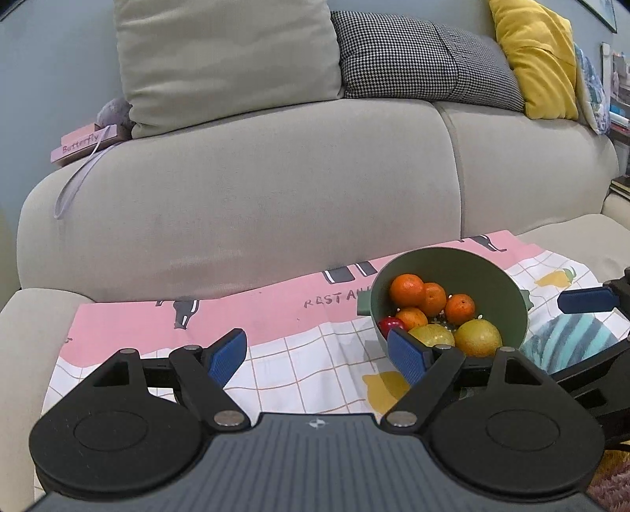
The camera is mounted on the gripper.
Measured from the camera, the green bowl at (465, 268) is 14.6 inches away.
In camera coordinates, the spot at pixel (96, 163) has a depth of 16.1 inches.
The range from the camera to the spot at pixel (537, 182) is 22.2 inches.
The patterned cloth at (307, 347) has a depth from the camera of 14.4 inches.
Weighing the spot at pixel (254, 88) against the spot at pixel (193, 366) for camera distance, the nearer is the spot at pixel (193, 366).
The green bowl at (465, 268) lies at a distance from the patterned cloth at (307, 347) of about 9.3 inches.
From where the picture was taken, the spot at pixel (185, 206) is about 17.4 inches away.
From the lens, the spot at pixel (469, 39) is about 18.8 inches away.
